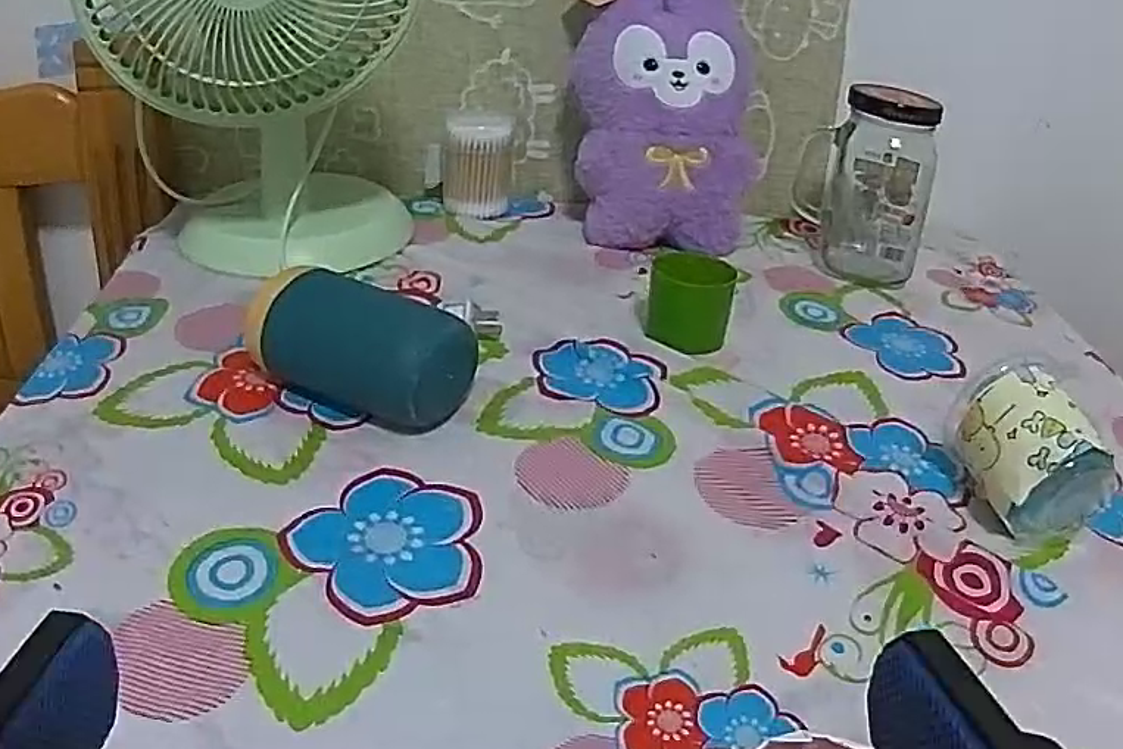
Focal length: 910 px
To blur out the teal cup @ x=370, y=349 for privacy, which half of the image should I blur, left or right?
Answer: left
When swapping the purple plush and the teal cup @ x=370, y=349, which object travels toward the right of the frame: the purple plush or the teal cup @ x=370, y=349?
Answer: the teal cup
To guide a person at the camera from the jar to the small green cup @ x=689, y=302, do I say go left or right?
Answer: left
If you listed the objects in the order a Hebrew reader scans a line, which comes last, the purple plush or the jar?
Answer: the purple plush
